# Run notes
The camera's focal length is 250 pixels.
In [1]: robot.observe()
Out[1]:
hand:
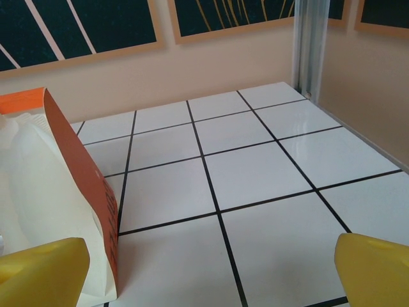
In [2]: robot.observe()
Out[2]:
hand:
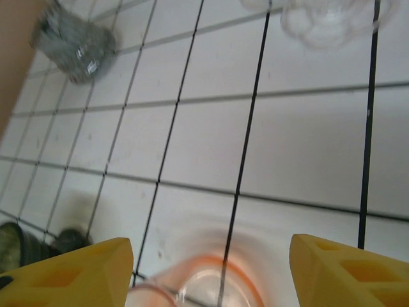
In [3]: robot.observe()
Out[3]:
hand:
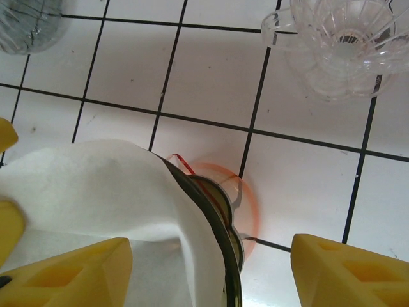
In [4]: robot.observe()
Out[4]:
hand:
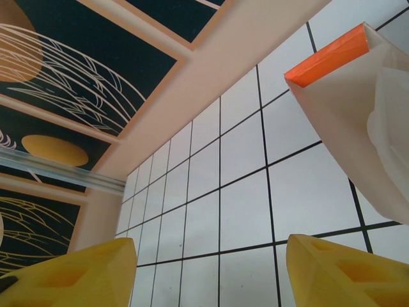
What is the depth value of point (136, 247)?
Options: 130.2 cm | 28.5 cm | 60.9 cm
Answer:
60.9 cm
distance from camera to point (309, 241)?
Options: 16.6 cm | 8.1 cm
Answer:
8.1 cm
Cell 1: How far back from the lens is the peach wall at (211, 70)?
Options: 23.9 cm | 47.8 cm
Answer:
47.8 cm
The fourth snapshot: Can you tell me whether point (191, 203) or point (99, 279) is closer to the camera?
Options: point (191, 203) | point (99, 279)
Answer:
point (99, 279)
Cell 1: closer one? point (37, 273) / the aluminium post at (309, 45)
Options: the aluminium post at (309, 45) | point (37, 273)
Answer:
point (37, 273)
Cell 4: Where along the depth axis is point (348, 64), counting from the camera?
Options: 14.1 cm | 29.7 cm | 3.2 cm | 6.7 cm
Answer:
14.1 cm
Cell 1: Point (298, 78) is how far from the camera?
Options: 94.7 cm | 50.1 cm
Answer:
50.1 cm
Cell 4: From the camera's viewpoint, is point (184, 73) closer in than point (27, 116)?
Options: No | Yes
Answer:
Yes
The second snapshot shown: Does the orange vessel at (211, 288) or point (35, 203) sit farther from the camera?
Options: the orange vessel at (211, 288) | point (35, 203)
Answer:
point (35, 203)
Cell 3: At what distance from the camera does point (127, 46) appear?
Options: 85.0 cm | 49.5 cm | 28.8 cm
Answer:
28.8 cm
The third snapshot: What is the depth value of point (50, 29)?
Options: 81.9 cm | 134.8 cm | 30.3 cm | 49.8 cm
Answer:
30.3 cm
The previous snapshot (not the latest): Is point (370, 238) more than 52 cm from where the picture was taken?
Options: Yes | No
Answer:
No
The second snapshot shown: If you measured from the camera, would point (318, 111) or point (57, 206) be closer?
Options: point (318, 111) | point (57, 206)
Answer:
point (318, 111)
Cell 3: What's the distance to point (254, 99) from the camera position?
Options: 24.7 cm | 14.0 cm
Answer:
24.7 cm
